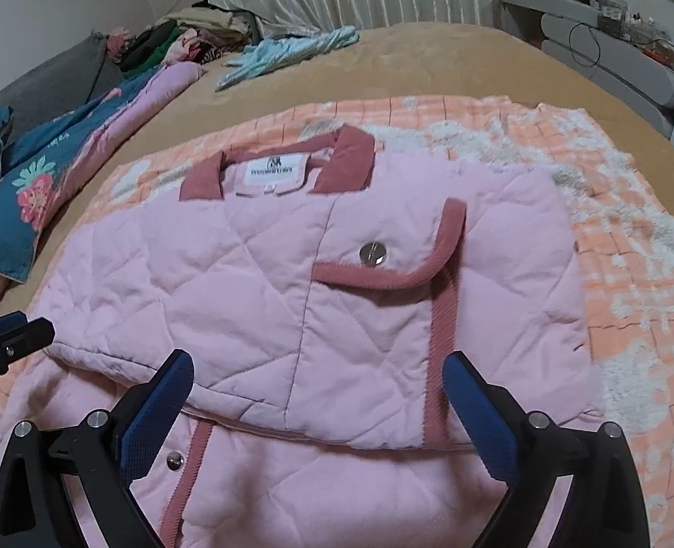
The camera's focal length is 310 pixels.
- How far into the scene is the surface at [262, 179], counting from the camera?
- In this image, the depth of the surface at [262, 179] is roughly 0.333 meters.
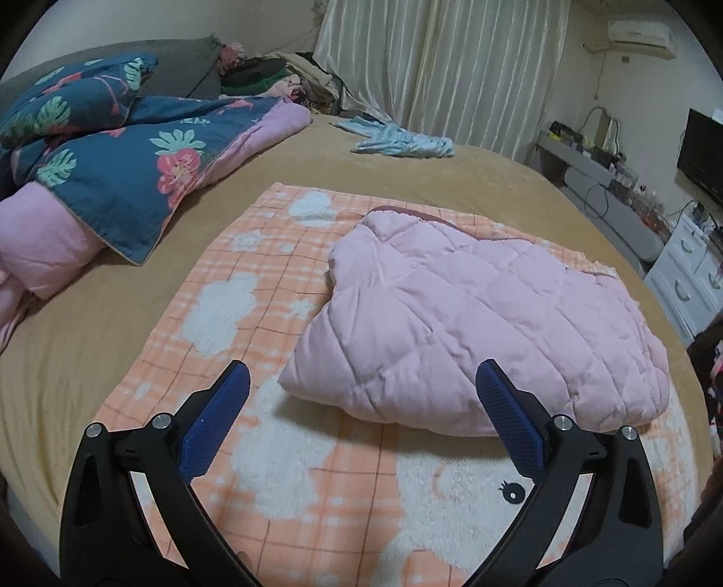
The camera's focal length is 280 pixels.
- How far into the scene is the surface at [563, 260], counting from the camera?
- In this image, the depth of the surface at [563, 260] is roughly 0.529 meters.
